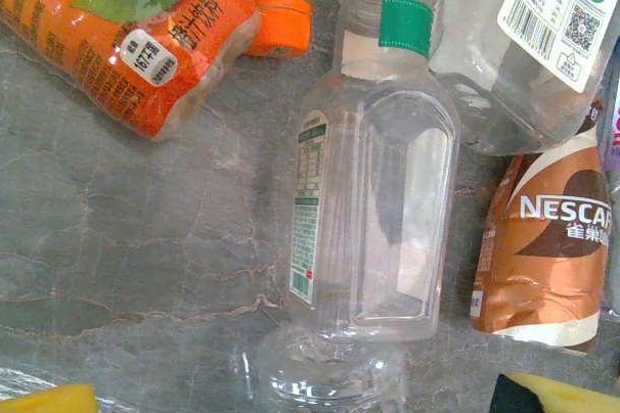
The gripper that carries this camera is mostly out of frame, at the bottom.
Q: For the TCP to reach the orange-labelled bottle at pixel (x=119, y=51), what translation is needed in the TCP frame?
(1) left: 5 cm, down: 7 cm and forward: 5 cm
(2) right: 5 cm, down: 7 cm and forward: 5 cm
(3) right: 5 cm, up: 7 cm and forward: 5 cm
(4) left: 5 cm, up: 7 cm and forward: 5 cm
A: 4
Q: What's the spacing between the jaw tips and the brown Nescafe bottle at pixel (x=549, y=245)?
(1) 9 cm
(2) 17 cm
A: 2
